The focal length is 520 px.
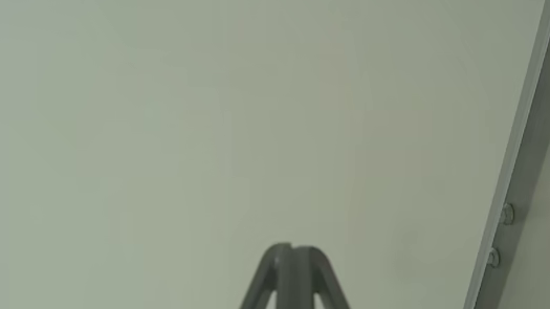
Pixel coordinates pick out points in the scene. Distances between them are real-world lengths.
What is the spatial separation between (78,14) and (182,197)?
0.897 feet

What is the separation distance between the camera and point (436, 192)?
2.680 ft

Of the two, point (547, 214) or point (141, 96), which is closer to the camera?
point (141, 96)

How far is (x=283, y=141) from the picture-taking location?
0.76 meters

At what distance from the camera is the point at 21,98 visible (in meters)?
0.68

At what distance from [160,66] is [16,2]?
178 millimetres

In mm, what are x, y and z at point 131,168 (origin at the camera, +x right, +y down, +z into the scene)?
(-202, 19, 742)

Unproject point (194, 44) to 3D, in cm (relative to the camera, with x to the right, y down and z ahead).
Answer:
(-10.2, -13.8, 70.0)

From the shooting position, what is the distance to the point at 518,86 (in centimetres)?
75.9

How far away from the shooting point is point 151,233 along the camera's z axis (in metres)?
0.79

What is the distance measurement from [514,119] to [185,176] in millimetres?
491

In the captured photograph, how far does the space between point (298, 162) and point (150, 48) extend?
0.25 metres

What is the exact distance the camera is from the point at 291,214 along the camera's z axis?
80.5 cm

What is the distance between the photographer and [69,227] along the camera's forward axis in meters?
0.76

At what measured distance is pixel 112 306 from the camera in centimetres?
82.4

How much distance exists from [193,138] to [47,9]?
233mm

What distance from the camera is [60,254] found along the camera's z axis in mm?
773

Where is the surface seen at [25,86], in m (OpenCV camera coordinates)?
(-0.315, -0.085, 0.681)

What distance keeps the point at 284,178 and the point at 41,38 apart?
366 mm

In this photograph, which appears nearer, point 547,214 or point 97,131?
point 97,131

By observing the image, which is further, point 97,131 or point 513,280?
point 513,280
